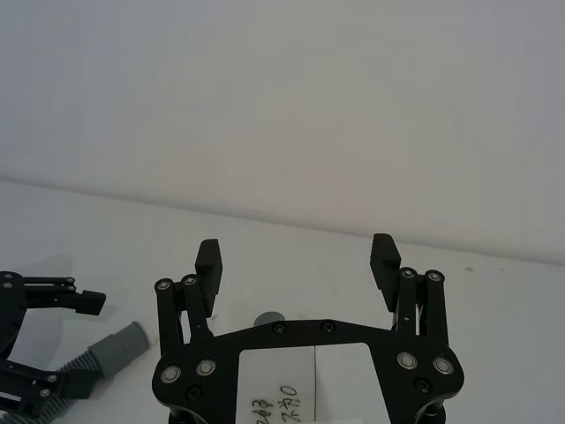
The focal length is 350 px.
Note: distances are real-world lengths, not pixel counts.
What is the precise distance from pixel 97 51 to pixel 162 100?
8.8cm

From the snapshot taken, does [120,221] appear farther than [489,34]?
Yes

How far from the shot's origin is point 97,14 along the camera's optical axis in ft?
1.229

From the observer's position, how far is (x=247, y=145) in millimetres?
419

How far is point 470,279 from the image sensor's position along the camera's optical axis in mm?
376

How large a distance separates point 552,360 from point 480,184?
0.179 metres

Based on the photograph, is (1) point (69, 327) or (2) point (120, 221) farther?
(2) point (120, 221)

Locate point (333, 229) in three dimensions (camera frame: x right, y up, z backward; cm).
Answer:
(6.3, -2.2, -45.0)

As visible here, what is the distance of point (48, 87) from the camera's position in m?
0.425

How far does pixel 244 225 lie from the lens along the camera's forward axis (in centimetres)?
45.5

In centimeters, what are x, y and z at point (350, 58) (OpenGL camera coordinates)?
(6.5, 15.2, -34.3)

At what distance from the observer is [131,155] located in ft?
1.507

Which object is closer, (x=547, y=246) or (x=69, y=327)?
(x=69, y=327)

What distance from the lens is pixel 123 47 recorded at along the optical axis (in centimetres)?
39.0

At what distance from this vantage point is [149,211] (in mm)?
452

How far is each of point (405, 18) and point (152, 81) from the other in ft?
0.924

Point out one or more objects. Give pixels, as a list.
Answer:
- white paper label (282, 389)

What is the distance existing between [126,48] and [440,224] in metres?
0.419
